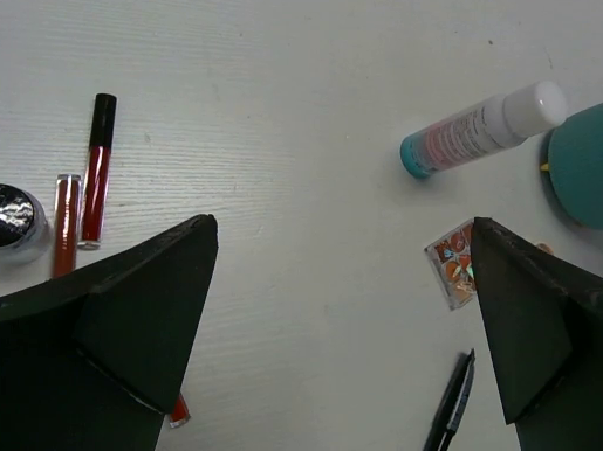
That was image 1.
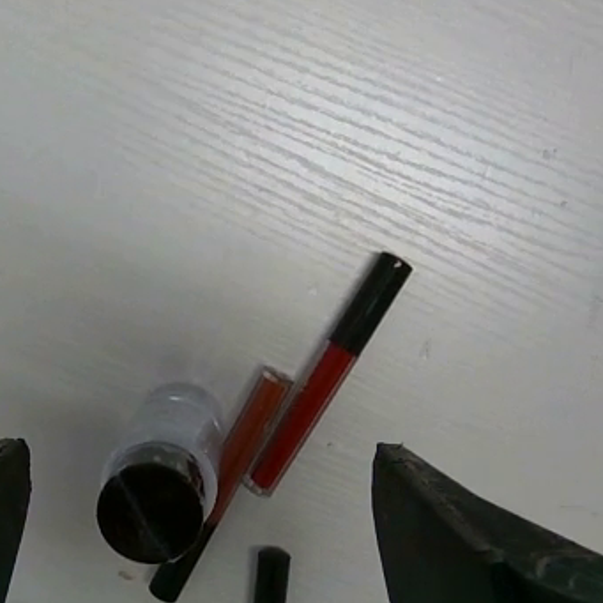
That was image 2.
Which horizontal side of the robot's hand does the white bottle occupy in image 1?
right
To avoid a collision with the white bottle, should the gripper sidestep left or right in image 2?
right
